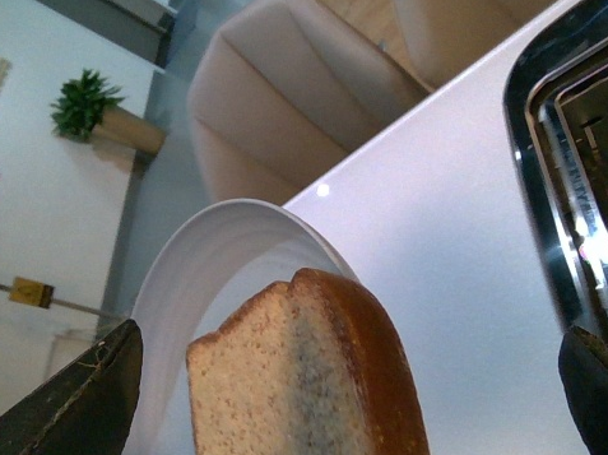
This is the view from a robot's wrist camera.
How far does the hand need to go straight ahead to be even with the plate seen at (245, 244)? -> Estimated 12.4 cm.
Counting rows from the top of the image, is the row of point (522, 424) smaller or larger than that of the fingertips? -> The row number is larger for point (522, 424).
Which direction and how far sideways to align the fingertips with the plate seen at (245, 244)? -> About 3.7 cm to the left.
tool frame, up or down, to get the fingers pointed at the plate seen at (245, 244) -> In the gripper frame, pointing straight at the plate seen at (245, 244) requires the gripper to move down.
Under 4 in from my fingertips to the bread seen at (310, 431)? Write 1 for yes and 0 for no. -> 1
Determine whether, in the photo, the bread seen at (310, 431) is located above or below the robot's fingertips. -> In the photo, the bread seen at (310, 431) is below the robot's fingertips.
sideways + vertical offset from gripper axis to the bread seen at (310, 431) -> Move 0.7 cm to the left and 5.1 cm down.
